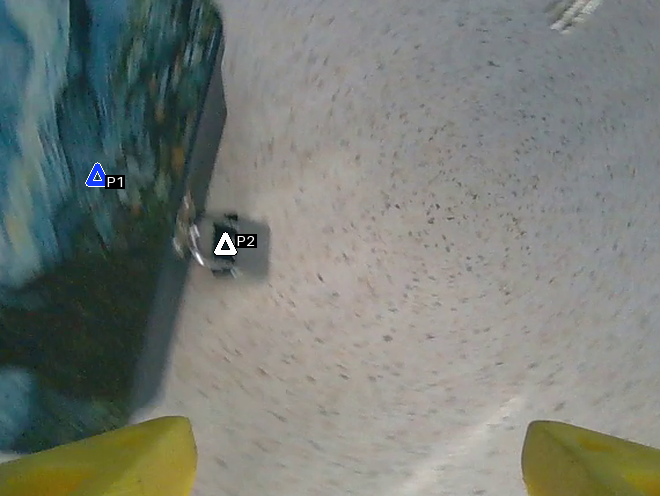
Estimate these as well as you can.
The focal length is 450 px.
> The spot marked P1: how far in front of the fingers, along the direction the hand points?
8.4 cm.
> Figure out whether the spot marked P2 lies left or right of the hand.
Left.
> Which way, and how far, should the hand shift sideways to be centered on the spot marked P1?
9.0 cm left.
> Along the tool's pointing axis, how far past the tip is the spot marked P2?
12.1 cm.
